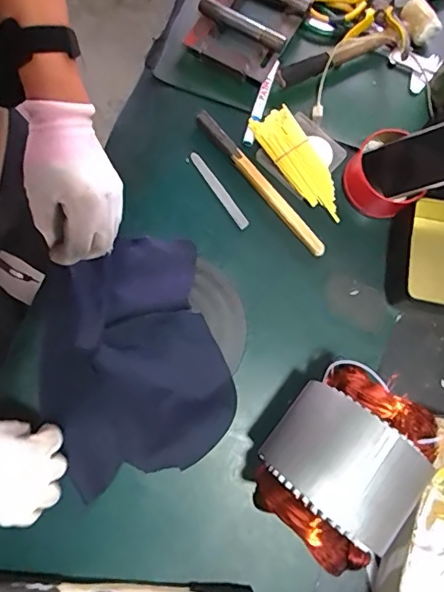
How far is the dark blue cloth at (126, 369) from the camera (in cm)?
62.2
